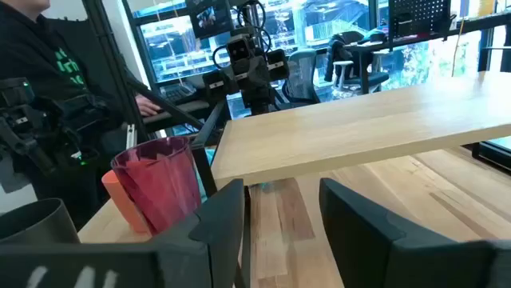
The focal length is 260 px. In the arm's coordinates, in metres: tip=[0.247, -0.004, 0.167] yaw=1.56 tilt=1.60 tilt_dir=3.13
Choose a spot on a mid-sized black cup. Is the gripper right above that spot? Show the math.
Mid-sized black cup: pixel (49, 228)
Going straight down, the gripper lands: below the picture
Offset right in the picture ≈ -0.231 m
Offset up in the picture ≈ 0.114 m
Picture right, in the arm's axes = (cos(yaw), sin(yaw)) = (cos(1.56), sin(1.56)) = (0.011, 1.000)
Picture up, in the arm's axes = (-sin(yaw), cos(yaw)) = (-1.000, 0.011)
Move = offset right * picture right + offset up * picture up = -0.231 * (0.011, 1.000) + 0.114 * (-1.000, 0.011) = (-0.117, -0.230) m
Goal = tip + move = (0.247, -0.004) + (-0.117, -0.230) = (0.130, -0.234) m
Length of the move = sqrt((-0.117)^2 + (-0.230)^2) = 0.258 m
Lined up (within 0.02 m)? 0.258 >= 0.02, so no
